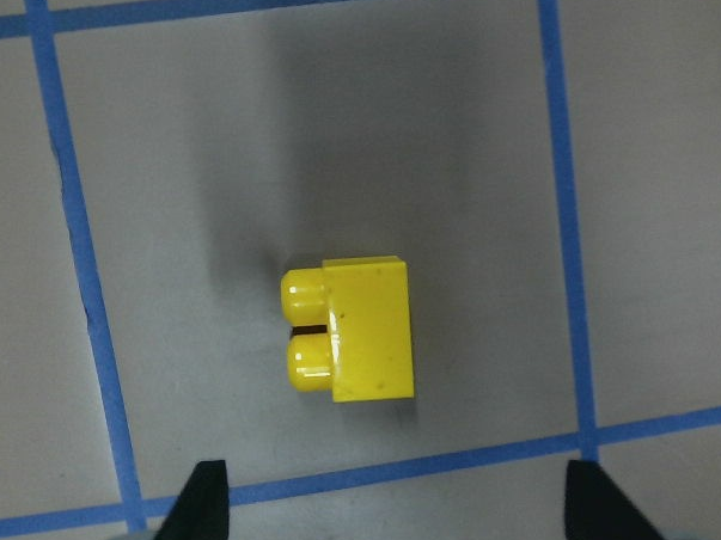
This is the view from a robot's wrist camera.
Q1. Depth of the point at (x=191, y=2) from the viewer?
A1. around 25.3cm

Q2. what depth is the point at (x=55, y=434) at
A2. around 27.3cm

Q3. Compute the depth of the point at (x=411, y=71) in camera coordinates.
A3. around 26.5cm

Q4. Please determine how far apart the point at (x=96, y=206) and the point at (x=282, y=51) are.
A4. around 11.4cm

Q5. depth from camera for the point at (x=282, y=51)
A5. around 25.9cm

Q6. Not the pixel distance, the real one: how far is the point at (x=75, y=296) from the point at (x=55, y=434)?
A6. around 7.0cm

Q7. What's the length of the vector from the point at (x=411, y=71) to the point at (x=616, y=455)?
A7. around 22.8cm

Q8. distance from camera to the point at (x=75, y=296)?
A8. around 26.6cm

